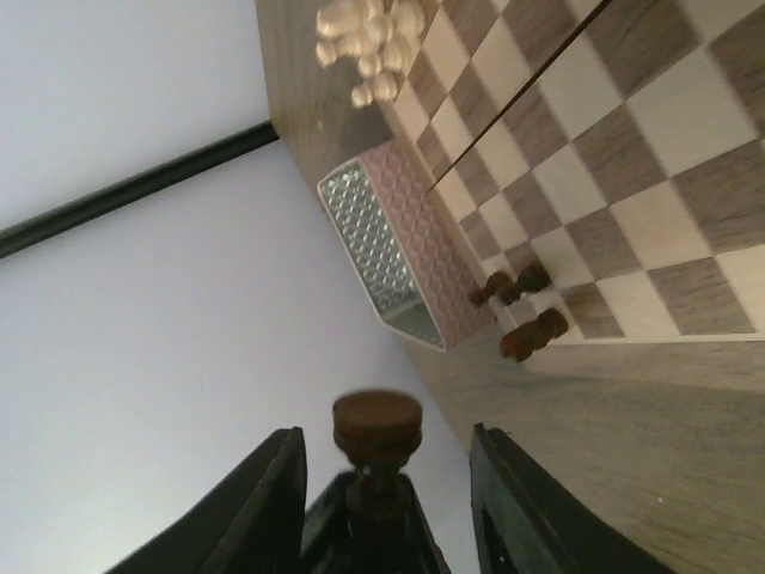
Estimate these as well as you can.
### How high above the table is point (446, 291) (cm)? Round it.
Its height is 3 cm.

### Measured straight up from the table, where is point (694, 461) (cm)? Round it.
It's 0 cm up.

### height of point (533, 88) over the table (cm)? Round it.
Its height is 3 cm.

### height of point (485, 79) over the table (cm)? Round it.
It's 3 cm up.

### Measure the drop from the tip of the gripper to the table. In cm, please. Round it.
The tips are 15 cm up.

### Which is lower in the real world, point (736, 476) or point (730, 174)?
Point (736, 476) is lower.

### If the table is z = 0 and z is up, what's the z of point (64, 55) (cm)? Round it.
It's 22 cm up.

